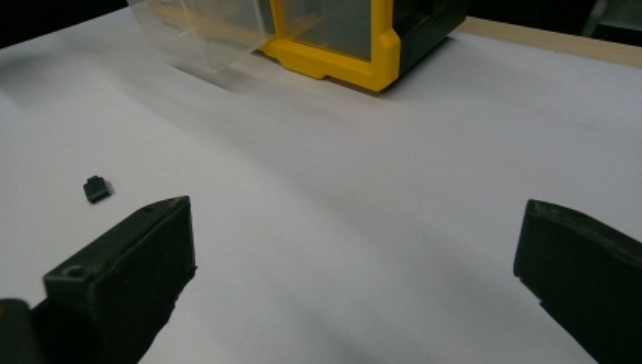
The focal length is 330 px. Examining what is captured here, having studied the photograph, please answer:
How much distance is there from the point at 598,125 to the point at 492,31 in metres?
0.17

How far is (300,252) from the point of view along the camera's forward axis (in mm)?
191

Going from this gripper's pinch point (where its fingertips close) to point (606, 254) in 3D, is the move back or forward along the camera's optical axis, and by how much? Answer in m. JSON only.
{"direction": "back", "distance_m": 0.047}

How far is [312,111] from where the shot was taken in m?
0.29

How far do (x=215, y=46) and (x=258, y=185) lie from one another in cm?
14.6

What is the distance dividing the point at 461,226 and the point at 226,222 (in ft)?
0.47

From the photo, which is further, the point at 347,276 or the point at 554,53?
the point at 554,53

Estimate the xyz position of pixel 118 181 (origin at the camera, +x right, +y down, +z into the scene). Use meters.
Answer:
(-0.156, 0.000, 0.253)

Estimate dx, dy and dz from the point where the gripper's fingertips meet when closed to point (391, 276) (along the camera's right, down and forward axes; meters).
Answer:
(0.029, 0.044, 0.062)

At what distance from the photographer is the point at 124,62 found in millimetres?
403

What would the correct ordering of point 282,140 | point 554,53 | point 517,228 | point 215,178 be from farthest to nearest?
1. point 554,53
2. point 282,140
3. point 215,178
4. point 517,228

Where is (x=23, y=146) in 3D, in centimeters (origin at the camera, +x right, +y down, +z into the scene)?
(-27.4, -3.3, 30.2)

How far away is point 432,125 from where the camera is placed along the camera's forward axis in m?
0.26

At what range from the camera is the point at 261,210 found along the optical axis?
0.712 ft

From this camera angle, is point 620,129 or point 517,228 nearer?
point 517,228

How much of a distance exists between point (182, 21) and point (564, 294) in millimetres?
323

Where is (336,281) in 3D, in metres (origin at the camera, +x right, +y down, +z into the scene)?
(0.009, 0.053, 0.177)

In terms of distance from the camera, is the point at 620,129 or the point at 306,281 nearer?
the point at 306,281

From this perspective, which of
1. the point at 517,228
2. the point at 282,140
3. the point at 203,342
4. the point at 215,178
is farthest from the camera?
the point at 282,140

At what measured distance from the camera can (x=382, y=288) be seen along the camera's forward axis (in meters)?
0.17

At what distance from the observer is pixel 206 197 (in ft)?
0.75

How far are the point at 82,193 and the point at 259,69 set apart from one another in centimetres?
20.1

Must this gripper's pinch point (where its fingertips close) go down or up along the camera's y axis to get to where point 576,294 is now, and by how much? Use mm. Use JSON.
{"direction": "down", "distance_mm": 19}

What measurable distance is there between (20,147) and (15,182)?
54 millimetres

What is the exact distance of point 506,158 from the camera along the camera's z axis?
0.22 metres

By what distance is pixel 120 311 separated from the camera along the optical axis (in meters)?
0.06

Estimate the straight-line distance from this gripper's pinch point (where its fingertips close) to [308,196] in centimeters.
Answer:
10.9
